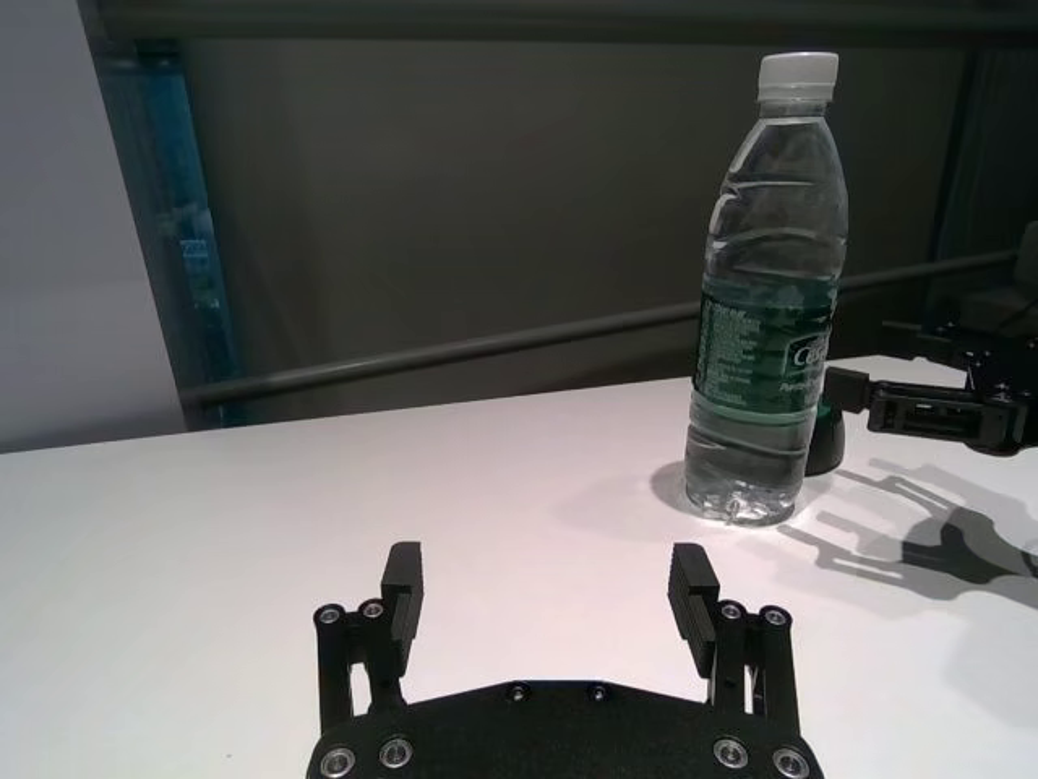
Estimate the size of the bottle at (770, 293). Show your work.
Actual size: about 22.2 cm
Endpoints: (747, 525), (795, 53)
Size in the image = sqrt((795 - 747)^2 + (525 - 53)^2) = 474 px
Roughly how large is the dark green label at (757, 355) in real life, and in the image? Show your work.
Actual size: about 5.7 cm
Endpoints: (699, 349), (823, 362)
Size in the image = sqrt((823 - 699)^2 + (362 - 349)^2) = 125 px
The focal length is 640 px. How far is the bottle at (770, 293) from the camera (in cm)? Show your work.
Depth = focal length * actual size / size in the image = 640 * 22.2 / 474 = 30.0 cm
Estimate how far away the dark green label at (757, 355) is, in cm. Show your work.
Depth = focal length * actual size / size in the image = 640 * 5.7 / 125 = 29.2 cm
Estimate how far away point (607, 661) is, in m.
0.25
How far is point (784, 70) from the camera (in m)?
0.26
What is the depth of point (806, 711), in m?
0.23
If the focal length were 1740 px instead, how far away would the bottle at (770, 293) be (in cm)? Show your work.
Depth = focal length * actual size / size in the image = 1740 * 22.2 / 474 = 81.5 cm
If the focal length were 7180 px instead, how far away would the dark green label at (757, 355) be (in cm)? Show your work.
Depth = focal length * actual size / size in the image = 7180 * 5.7 / 125 = 327.4 cm
